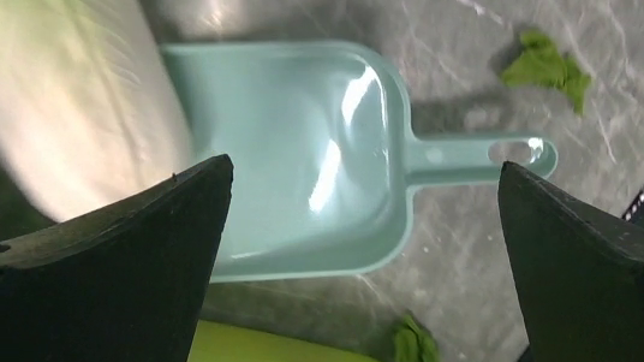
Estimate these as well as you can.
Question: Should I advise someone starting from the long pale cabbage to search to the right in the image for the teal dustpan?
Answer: Yes.

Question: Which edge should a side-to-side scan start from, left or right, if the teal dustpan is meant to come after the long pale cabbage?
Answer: Left.

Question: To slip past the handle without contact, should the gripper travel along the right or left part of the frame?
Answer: Left.

